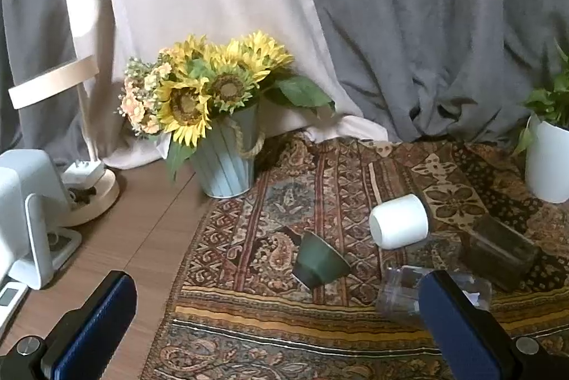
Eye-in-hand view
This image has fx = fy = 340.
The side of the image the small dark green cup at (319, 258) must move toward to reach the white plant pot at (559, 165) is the right.
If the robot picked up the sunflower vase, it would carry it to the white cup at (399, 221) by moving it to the right in the frame.
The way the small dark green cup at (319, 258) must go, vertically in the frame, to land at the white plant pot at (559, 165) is up.
